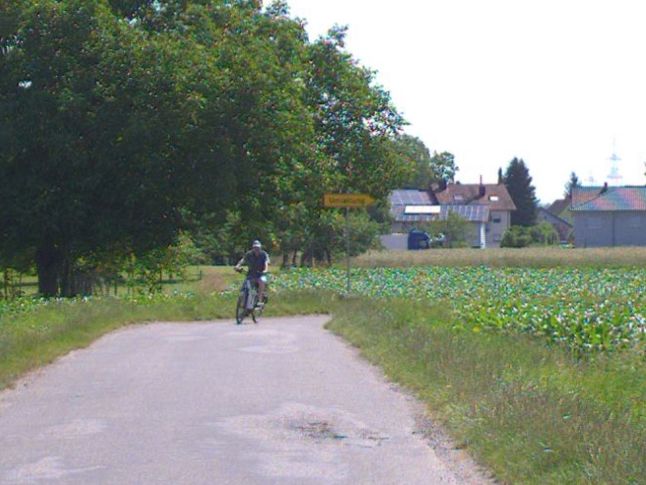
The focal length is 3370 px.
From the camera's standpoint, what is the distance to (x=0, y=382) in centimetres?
3174

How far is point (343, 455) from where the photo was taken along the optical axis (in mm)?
22020

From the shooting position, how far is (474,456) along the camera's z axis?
2176cm

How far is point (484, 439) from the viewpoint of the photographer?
23172 millimetres
